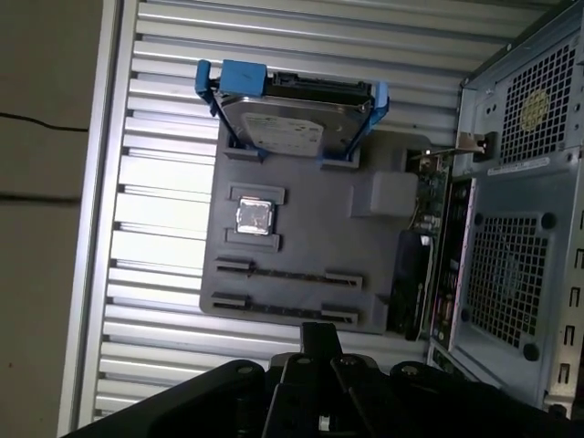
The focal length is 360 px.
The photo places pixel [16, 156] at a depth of 117 cm.
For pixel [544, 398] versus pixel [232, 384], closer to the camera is pixel [232, 384].
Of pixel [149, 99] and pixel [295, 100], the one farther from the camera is pixel [149, 99].
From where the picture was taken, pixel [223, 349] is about 38 cm away.
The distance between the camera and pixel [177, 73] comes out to 37 cm.
